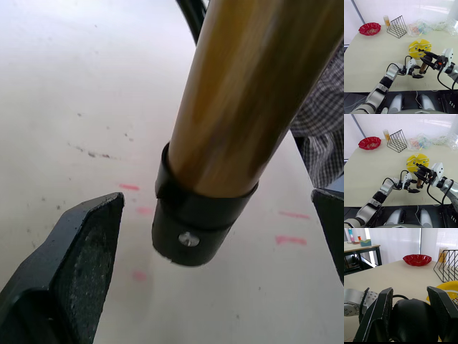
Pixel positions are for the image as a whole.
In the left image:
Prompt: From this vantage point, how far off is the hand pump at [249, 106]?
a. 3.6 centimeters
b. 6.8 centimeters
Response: b

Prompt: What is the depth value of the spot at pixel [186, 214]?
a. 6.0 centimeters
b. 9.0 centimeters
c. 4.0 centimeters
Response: b

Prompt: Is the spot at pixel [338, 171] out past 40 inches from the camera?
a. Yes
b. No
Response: b

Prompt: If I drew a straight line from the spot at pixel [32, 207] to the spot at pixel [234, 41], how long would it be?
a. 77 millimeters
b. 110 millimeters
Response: b

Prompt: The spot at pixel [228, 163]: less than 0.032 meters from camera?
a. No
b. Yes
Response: a

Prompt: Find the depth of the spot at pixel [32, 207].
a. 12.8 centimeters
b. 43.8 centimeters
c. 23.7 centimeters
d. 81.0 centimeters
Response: a

